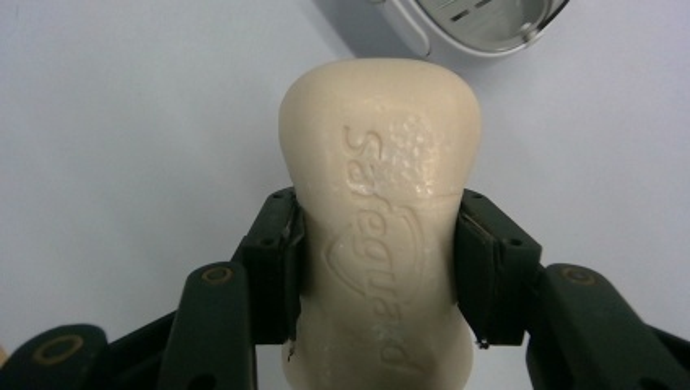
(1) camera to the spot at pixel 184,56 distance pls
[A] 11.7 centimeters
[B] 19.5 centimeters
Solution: [B] 19.5 centimeters
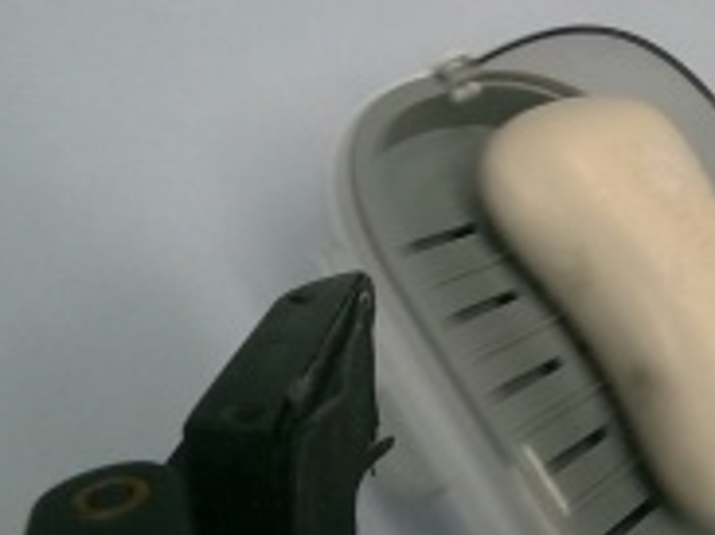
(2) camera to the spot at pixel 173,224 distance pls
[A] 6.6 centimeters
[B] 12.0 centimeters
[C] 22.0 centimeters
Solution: [C] 22.0 centimeters
